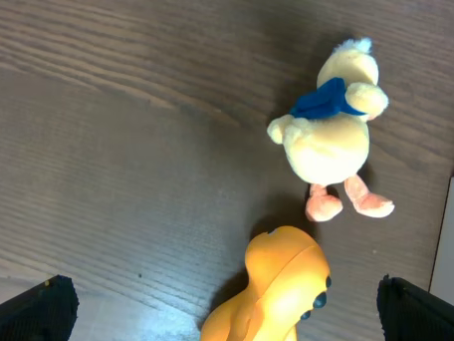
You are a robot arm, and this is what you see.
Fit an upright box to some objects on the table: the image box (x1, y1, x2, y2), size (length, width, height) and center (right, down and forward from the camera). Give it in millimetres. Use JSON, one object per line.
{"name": "yellow plush duck", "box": [268, 38, 394, 221], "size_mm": [143, 82, 76], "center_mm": [81, -32, 267]}

